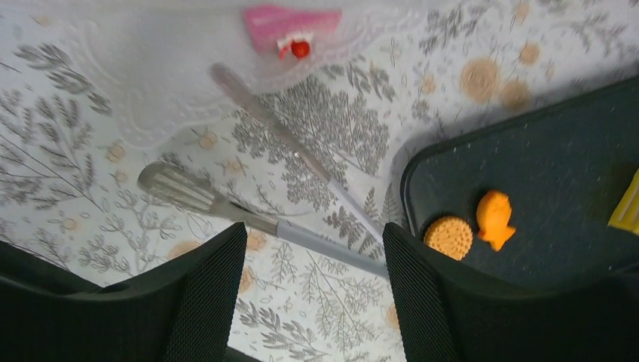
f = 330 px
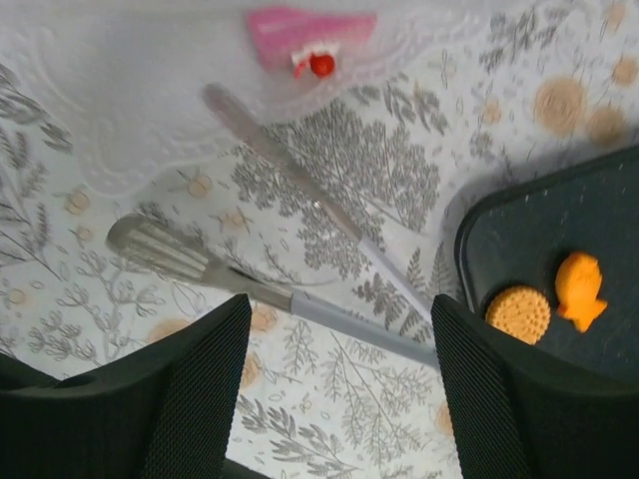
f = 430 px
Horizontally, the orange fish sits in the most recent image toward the right.
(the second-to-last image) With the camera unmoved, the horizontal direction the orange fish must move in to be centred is left.
